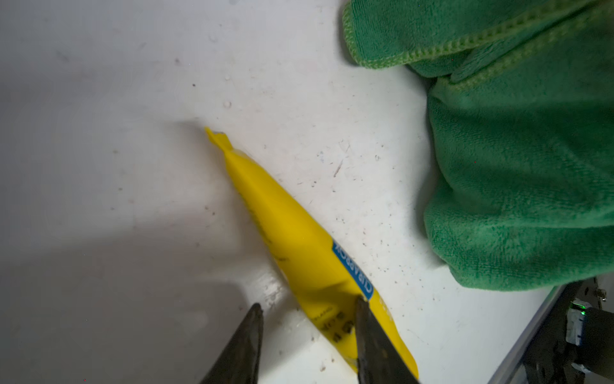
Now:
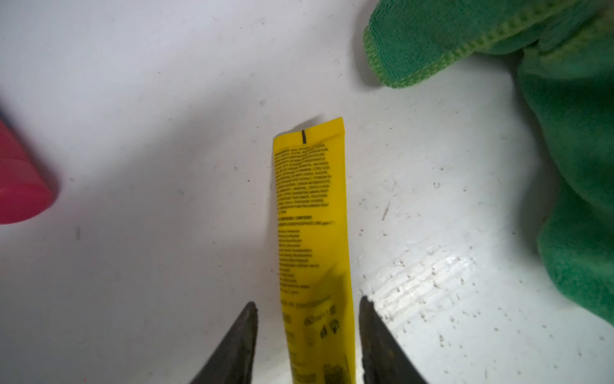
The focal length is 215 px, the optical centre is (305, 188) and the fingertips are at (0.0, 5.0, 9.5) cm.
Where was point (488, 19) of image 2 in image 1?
[442, 34]
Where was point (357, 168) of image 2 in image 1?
[321, 120]
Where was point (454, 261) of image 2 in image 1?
[379, 224]
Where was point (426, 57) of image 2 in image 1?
[390, 49]
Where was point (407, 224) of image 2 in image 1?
[352, 186]
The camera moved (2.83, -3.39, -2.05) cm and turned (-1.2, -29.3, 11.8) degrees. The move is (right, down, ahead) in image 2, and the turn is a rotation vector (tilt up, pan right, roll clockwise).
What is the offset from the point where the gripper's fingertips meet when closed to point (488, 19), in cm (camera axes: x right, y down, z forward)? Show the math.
Same point in image 1: (442, 34)
Lens distortion: small
Without the rotation = (442, 34) rotated by (1.2, 29.3, -11.8) degrees = (630, -141)
Disparity in y = -141 - 19 = -160 px
Pixels from centre = -141 - 188 = -329 px
Depth = (focal length * move down - pixels from centre * move ahead) / disparity = (215 * (-3.39) - (-329) * (-2.05)) / (-160) = (-728.85 - 674.45) / (-160) = -1403.3 / (-160) = 8.8 cm
Right of the camera ≈ 7.5 cm
Down from the camera ≈ -6.5 cm
From the fingertips = (right, down, depth) - fingertips = (7.5, -6.5, 8.8) - (0.0, 5.0, 9.5) = (7.5, -11.5, -0.7) cm
If I closed now, would that point be between the fingertips? no
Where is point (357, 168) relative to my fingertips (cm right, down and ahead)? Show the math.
Same point in image 1: (321, 120)
Lens distortion: small
Without the rotation = (321, 120) rotated by (1.2, 29.3, -11.8) degrees = (428, 88)
Disparity in y = 88 - 168 = -80 px
Pixels from centre = 88 - 188 = -100 px
Depth = (focal length * move down - pixels from centre * move ahead) / disparity = (215 * (-3.39) - (-100) * (-2.05)) / (-80) = (-728.85 - 205) / (-80) = -933.85 / (-80) = 11.7 cm
Right of the camera = (x - centre x) * depth / focal length = (357 - 305) * 11.7 / 215 = 2.8 cm
Down from the camera = (y - centre y) * depth / focal length = (168 - 188) * 11.7 / 215 = -1.1 cm
From the fingertips = (right, down, depth) - fingertips = (2.8, -1.1, 11.7) - (0.0, 5.0, 9.5) = (2.8, -6.1, 2.2) cm
If I closed now, would that point be between the fingertips? no
